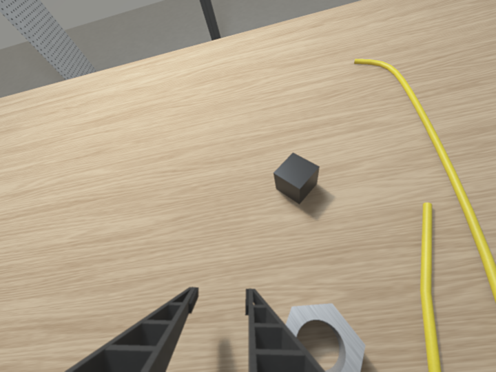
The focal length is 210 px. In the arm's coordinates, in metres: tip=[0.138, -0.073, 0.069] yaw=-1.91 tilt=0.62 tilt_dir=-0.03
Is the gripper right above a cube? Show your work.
Cube: at (296, 177)
Spot straight below the gripper: (234, 297)
Offset right in the image ~ 0.050 m
Offset up in the image ~ 0.079 m
Image right, in the arm's axes = (cos(yaw), sin(yaw)) = (cos(-1.91), sin(-1.91)) = (-0.333, -0.943)
Image up, in the arm's axes = (-sin(yaw), cos(yaw)) = (0.943, -0.333)
Move = offset right * image right + offset up * image up = 0.050 * (-0.333, -0.943) + 0.079 * (0.943, -0.333) = (0.058, -0.073) m
Target = tip + move = (0.138, -0.073) + (0.058, -0.073) = (0.196, -0.146) m
Distance to move = sqrt(0.058**2 + (-0.073)**2) = 0.093 m
Lined up (within 0.02 m)? 0.093 >= 0.02, so no
